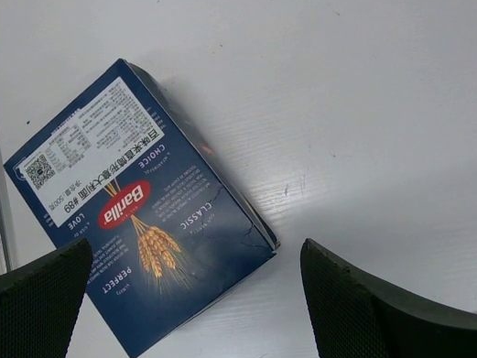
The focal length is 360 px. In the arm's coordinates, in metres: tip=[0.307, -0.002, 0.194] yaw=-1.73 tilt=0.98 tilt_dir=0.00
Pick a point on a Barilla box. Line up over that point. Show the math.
Barilla box: at (119, 174)
Going straight down, the gripper lands at: (235, 239)
Error right in the image ~ -0.089 m
Error up in the image ~ 0.049 m
Image right, in the arm's axes = (cos(yaw), sin(yaw)) = (cos(-1.73), sin(-1.73)) = (-0.159, -0.987)
Image up, in the arm's axes = (-sin(yaw), cos(yaw)) = (0.987, -0.159)
Move = error right * image right + error up * image up = -0.089 * (-0.159, -0.987) + 0.049 * (0.987, -0.159) = (0.063, 0.080) m
New position = tip + move = (0.307, -0.002) + (0.063, 0.080) = (0.370, 0.078) m
Distance to move = sqrt(0.063**2 + 0.080**2) = 0.102 m
Lined up already (within 0.02 m)? 0.102 >= 0.02, so no
